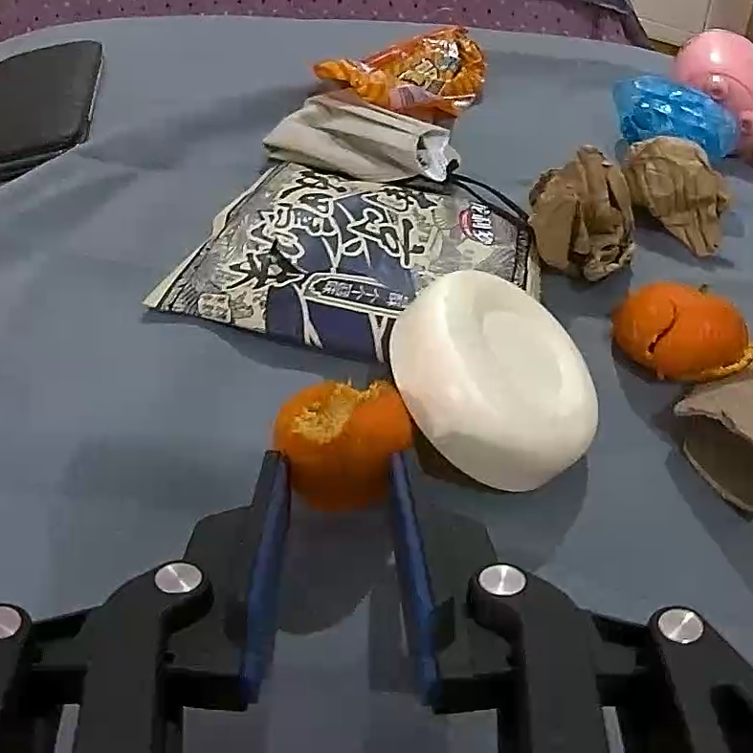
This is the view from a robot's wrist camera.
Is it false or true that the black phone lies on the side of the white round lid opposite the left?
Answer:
false
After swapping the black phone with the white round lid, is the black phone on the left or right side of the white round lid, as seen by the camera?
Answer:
right
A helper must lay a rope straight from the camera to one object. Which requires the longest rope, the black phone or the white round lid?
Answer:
the black phone
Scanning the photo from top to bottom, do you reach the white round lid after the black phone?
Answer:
yes
